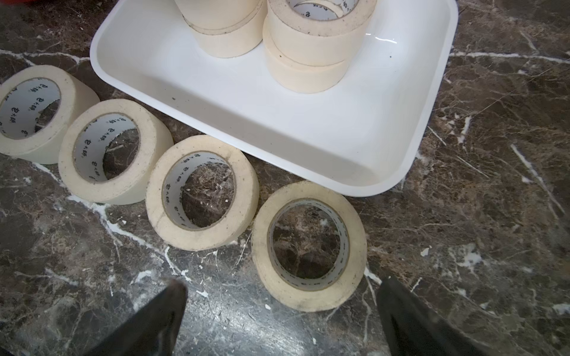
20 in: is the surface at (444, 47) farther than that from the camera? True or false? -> false
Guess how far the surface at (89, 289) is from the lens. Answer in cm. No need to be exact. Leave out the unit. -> 23
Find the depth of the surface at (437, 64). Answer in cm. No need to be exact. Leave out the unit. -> 19
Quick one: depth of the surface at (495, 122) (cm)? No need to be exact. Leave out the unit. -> 25
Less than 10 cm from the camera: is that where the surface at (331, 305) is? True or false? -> false
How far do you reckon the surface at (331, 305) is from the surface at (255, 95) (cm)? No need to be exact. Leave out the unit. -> 25
